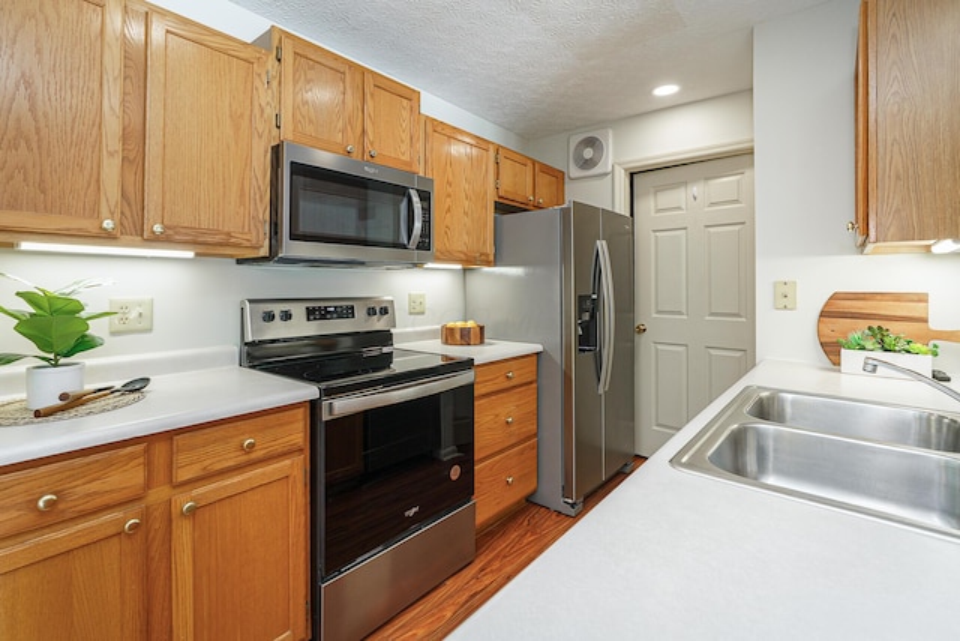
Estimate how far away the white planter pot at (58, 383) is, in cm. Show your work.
Opposite edges: (26, 385), (84, 385)
Actual size ≈ 15.0 cm
Size in pixels = 84 - 26 = 58 px
Focal length ≈ 460 px
Distance = focal length × actual size / size in pixels = 460 × 15.0 / 58 = 119.0 cm
